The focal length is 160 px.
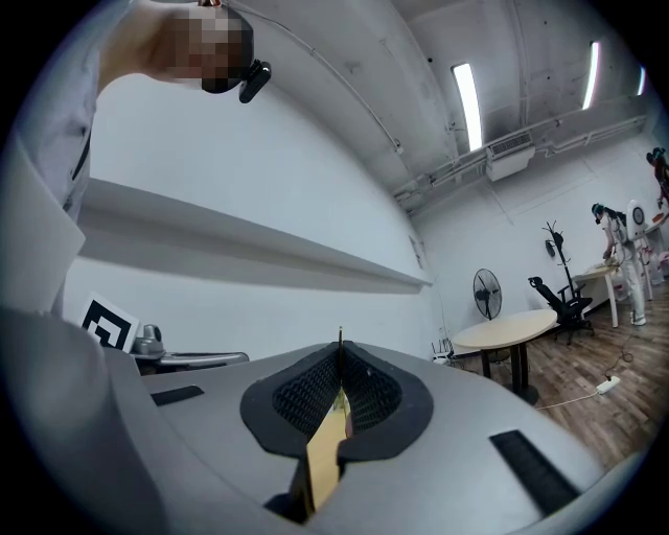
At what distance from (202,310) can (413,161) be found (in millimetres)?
3000

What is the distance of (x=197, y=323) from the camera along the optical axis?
35.7 cm

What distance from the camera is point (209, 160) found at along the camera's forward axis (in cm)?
37.5

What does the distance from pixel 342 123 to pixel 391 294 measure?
6.542 ft

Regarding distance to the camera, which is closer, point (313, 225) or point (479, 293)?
point (313, 225)

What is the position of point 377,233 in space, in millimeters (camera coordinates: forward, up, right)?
(1262, 266, 331)

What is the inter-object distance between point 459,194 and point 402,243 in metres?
2.21

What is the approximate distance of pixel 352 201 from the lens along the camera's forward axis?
111.0 cm

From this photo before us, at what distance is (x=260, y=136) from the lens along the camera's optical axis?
596mm

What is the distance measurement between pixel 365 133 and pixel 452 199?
232.9 cm

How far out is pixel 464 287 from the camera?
235.7cm

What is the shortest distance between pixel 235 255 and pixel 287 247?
0.688ft

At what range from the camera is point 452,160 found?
193.8 centimetres

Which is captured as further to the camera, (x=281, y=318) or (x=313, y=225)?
(x=313, y=225)

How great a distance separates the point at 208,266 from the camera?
43.2 cm

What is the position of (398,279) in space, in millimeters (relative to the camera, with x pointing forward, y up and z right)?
(1672, -151, 674)

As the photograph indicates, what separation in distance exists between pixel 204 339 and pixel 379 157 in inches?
101.94

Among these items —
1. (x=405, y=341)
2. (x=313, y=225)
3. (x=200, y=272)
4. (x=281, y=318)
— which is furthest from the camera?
(x=405, y=341)

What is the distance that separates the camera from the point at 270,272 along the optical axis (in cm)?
61.1

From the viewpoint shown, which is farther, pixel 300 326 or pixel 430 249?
pixel 430 249

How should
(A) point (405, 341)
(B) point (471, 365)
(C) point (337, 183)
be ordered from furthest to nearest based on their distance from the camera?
(B) point (471, 365)
(A) point (405, 341)
(C) point (337, 183)

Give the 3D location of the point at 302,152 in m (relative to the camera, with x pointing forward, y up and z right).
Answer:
(0.831, 0.696, -0.213)

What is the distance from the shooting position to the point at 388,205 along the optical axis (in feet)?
6.69
